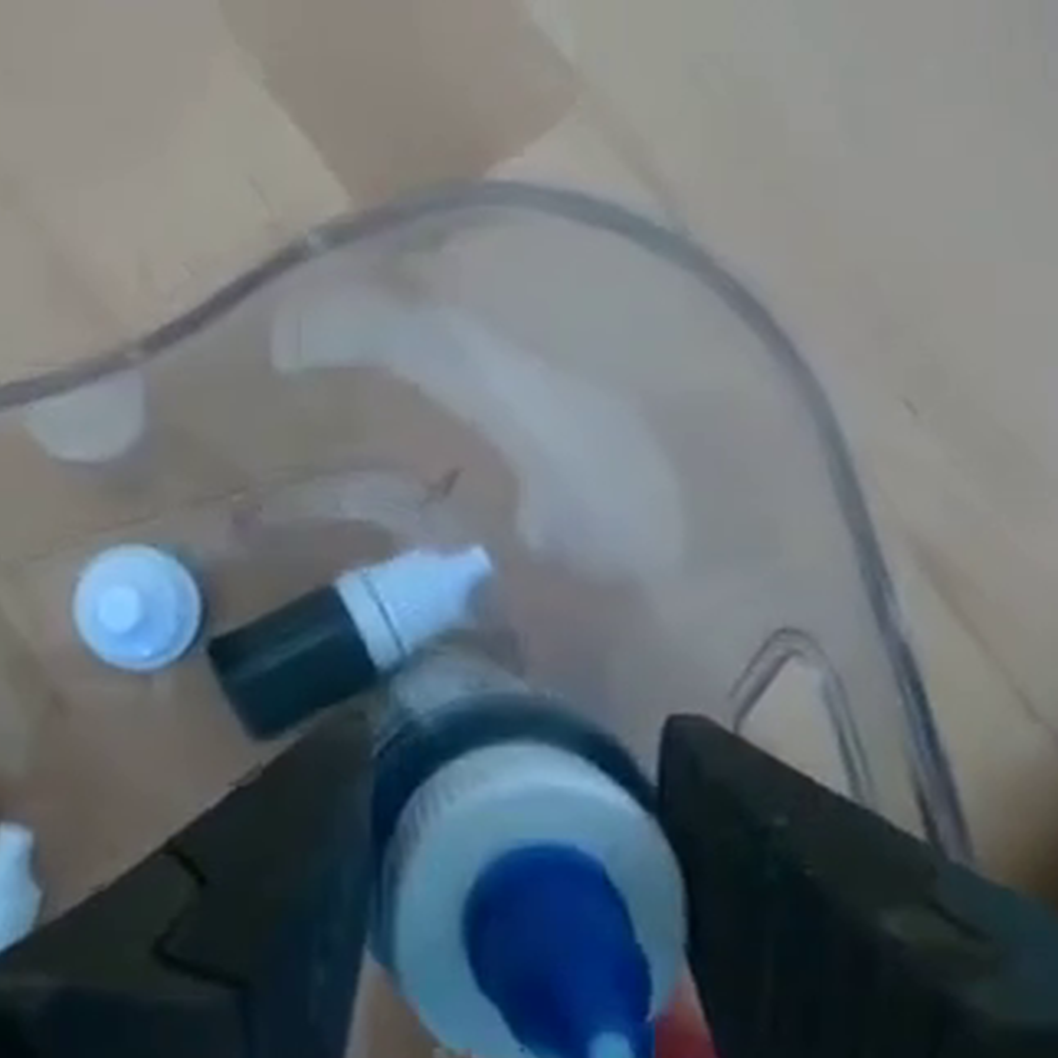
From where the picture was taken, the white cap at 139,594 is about 172 millimetres away.
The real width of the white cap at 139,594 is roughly 20 millimetres.
